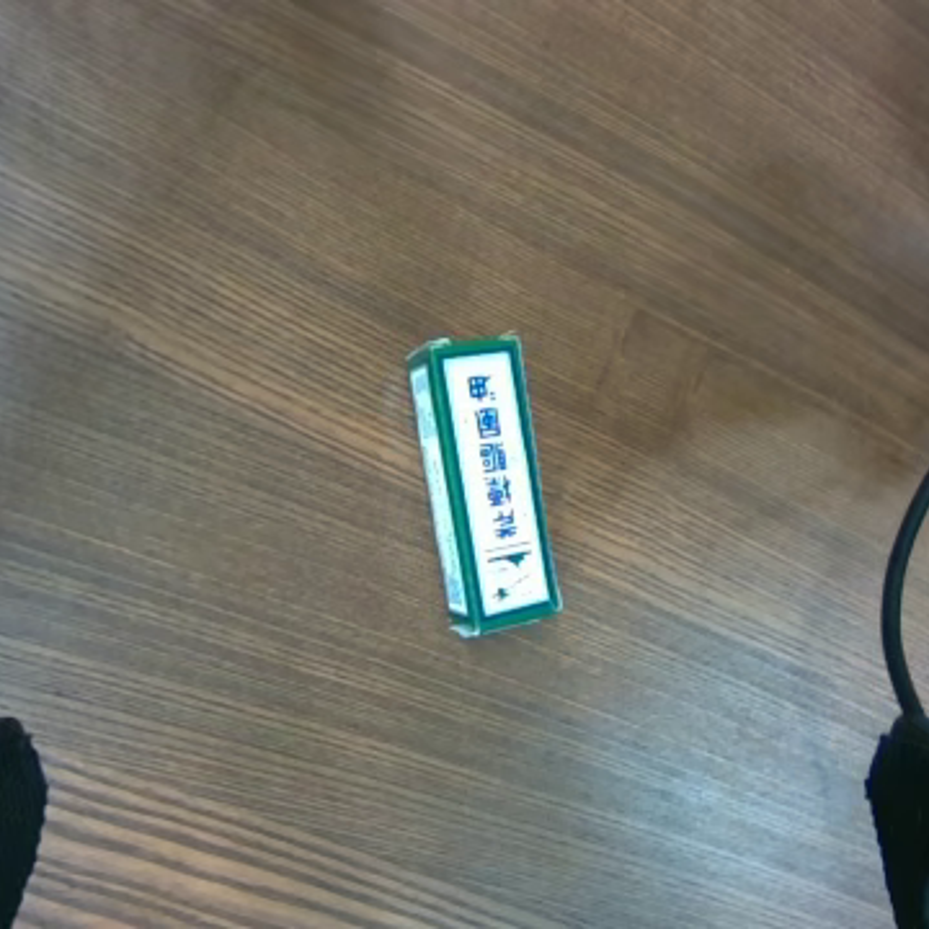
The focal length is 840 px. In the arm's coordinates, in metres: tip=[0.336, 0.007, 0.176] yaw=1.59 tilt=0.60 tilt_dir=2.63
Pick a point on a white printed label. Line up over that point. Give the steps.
White printed label: pixel (491, 439)
Where the gripper would land: (271, 599)
Error right in the image ≈ 0.066 m
Error up in the image ≈ 0.053 m
Image right, in the arm's axes = (cos(yaw), sin(yaw)) = (cos(1.59), sin(1.59)) = (-0.019, 1.000)
Image up, in the arm's axes = (-sin(yaw), cos(yaw)) = (-1.000, -0.019)
Move = error right · image right + error up · image up = 0.066 · (-0.019, 1.000) + 0.053 · (-1.000, -0.019) = (-0.054, 0.065) m
Goal = tip + move = (0.336, 0.007) + (-0.054, 0.065) = (0.282, 0.072) m
Distance to move = √((-0.054)² + 0.065²) = 0.085 m
Lined up before the move (within 0.02 m)? 0.085 ≥ 0.02, so no
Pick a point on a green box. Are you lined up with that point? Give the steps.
Green box: pixel (468, 383)
Where the gripper would land: (271, 599)
Error right in the image ≈ 0.057 m
Error up in the image ≈ 0.071 m
Image right, in the arm's axes = (cos(yaw), sin(yaw)) = (cos(1.59), sin(1.59)) = (-0.019, 1.000)
Image up, in the arm's axes = (-sin(yaw), cos(yaw)) = (-1.000, -0.019)
Move = error right · image right + error up · image up = 0.057 · (-0.019, 1.000) + 0.071 · (-1.000, -0.019) = (-0.072, 0.056) m
Goal = tip + move = (0.336, 0.007) + (-0.072, 0.056) = (0.264, 0.063) m
Distance to move = √((-0.072)² + 0.056²) = 0.091 m
Lined up (within 0.02 m)? 0.091 ≥ 0.02, so no
